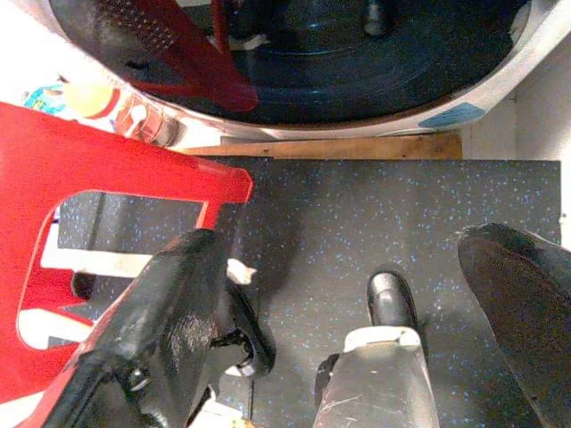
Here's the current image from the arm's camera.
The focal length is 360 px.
1. Distance of the floor near (357, 223) from the lens?
About 0.624 m.
2. For my depth test, please say which of the point at (481, 294) and the point at (401, 210) is the farther object.
The point at (401, 210).
3. Which is closer to where the photo was taken from, the point at (237, 227) or the point at (34, 244)?
The point at (34, 244).
4. In this photo, does the point at (452, 151) lie less than 1 m from the point the shot was taken from? Write 1 for yes and 0 for no.
1
5. How much distance separates the camera from the point at (29, 234)?
About 0.316 m.
6. Work out how far the point at (251, 265) is from the camera's viewpoint.
About 0.668 m.
